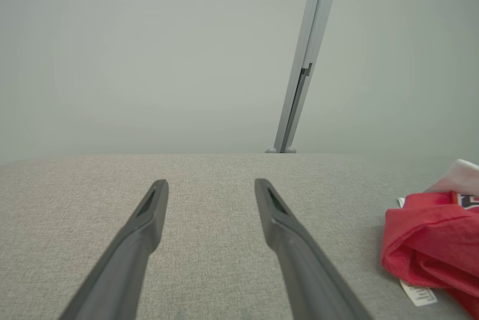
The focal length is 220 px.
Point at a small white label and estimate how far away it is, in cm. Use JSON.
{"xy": [421, 294], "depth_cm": 18.3}
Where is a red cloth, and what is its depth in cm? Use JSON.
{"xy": [442, 234], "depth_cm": 16.4}
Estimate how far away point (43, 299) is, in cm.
16.7
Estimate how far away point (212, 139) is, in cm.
69.5
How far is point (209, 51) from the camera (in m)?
0.559
